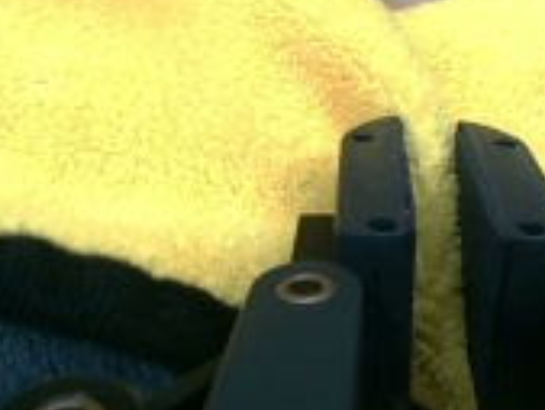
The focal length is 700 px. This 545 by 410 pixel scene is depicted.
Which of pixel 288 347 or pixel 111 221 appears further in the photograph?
pixel 111 221

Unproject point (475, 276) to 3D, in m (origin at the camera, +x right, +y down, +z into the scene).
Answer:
(0.025, 0.009, 0.083)

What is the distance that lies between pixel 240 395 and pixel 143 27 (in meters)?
0.081

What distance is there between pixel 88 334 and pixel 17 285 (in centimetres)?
1.2

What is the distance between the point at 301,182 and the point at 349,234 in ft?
0.093

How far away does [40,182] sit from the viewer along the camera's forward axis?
4.19 inches

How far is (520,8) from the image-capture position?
0.120m

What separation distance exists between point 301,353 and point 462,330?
3.6 centimetres

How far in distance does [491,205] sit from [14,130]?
71mm

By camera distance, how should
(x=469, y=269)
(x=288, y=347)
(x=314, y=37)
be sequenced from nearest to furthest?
(x=288, y=347), (x=469, y=269), (x=314, y=37)

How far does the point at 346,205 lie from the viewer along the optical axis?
0.080 meters

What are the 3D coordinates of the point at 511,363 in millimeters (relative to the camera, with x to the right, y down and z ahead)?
(26, 17, 75)

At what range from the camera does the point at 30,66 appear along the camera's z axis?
116mm

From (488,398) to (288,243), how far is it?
3.4 centimetres

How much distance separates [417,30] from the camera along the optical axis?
122mm

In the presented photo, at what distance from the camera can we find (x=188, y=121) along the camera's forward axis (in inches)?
4.29

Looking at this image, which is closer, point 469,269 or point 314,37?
point 469,269

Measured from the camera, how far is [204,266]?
0.098 m

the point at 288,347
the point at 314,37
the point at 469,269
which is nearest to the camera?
the point at 288,347

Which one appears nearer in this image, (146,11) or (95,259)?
(95,259)

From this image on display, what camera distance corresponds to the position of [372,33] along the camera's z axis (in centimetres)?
11.0

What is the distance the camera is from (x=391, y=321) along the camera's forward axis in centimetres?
7.6

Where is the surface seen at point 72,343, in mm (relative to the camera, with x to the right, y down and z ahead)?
(-25, 17, 95)
